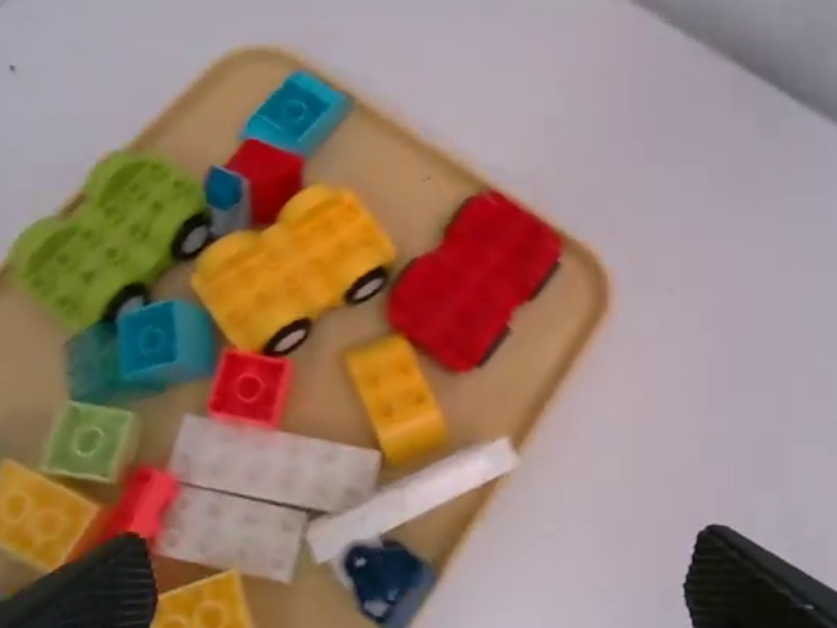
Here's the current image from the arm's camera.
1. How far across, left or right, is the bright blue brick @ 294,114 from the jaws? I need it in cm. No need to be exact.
7 cm left.
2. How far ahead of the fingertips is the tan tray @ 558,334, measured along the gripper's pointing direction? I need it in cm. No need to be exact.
23 cm.
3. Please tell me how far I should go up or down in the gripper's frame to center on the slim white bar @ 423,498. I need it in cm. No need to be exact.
10 cm down.
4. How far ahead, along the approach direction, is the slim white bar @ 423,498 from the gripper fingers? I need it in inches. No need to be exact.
5 in.
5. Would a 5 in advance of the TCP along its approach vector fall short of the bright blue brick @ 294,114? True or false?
True.
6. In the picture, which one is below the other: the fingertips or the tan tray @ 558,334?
The fingertips.
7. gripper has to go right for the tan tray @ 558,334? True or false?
True.
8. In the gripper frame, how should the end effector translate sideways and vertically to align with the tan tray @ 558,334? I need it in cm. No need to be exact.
7 cm right, then 7 cm down.
